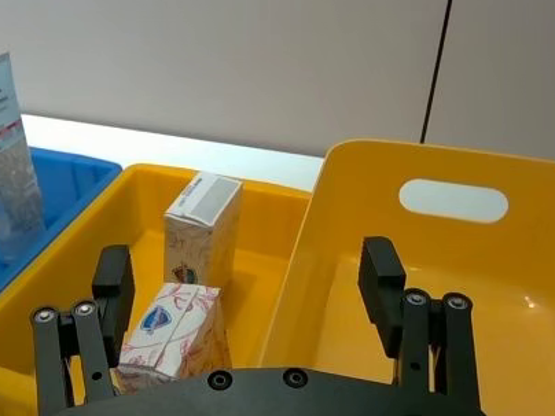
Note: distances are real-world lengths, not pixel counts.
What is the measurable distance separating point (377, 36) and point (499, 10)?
109 mm

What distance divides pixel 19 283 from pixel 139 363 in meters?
0.143

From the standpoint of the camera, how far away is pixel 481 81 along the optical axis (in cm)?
54.5

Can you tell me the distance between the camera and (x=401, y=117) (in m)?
0.588

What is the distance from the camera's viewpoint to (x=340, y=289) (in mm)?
452

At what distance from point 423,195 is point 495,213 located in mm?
71

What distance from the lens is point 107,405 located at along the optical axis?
0.115 m

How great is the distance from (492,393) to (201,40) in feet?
1.388

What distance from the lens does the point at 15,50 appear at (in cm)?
61.9

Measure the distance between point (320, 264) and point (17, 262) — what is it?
22.7 cm

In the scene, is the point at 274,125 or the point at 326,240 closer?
the point at 326,240

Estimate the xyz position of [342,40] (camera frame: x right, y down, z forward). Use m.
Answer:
(0.064, -0.167, 0.541)

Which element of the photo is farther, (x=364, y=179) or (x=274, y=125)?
(x=274, y=125)

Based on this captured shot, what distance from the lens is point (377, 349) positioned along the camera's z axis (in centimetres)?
40.7

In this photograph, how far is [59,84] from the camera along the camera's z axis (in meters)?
0.638

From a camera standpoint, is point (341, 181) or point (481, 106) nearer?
point (341, 181)

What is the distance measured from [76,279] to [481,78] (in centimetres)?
42.1

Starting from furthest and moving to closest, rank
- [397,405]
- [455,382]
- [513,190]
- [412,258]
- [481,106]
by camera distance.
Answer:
[481,106], [412,258], [513,190], [455,382], [397,405]

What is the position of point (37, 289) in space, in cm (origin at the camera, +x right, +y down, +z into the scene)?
(-16.4, 5.6, 35.7)

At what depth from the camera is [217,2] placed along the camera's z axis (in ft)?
1.764

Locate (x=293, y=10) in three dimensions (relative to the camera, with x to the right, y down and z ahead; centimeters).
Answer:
(1.5, -19.5, 53.0)

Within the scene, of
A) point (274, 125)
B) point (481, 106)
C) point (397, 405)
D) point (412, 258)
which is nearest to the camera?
point (397, 405)

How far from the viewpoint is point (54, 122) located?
25.99 inches
